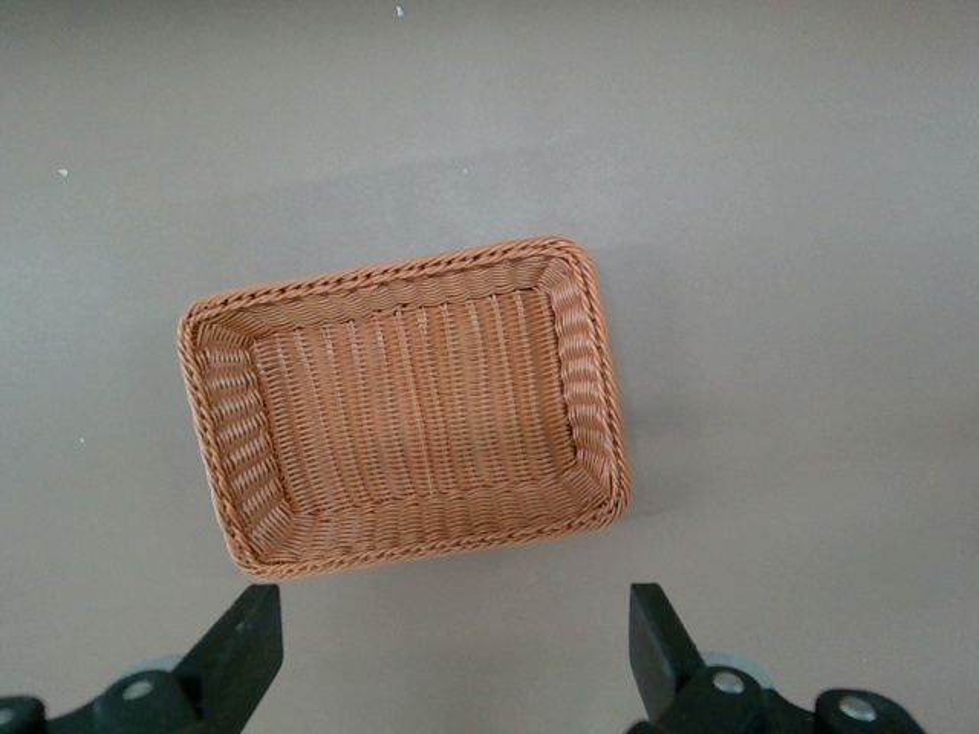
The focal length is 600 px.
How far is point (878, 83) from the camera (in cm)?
50.6
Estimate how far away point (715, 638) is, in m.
0.567
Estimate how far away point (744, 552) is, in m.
0.557
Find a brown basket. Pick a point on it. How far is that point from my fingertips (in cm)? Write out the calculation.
Where the fingertips would meet: at (457, 597), depth ≈ 16.4 cm
Brown basket: at (416, 409), depth ≈ 54.5 cm
Forward = object depth - fingertip depth = 54.5 - 16.4 = 38.1 cm
Right of the fingertips ≈ -6.1 cm
Down from the fingertips ≈ -3.0 cm
Straight-line distance = sqrt(forward^2 + right^2 + down^2) = sqrt(38.1^2 + (-6.1)^2 + (-3.0)^2) = 38.7 cm
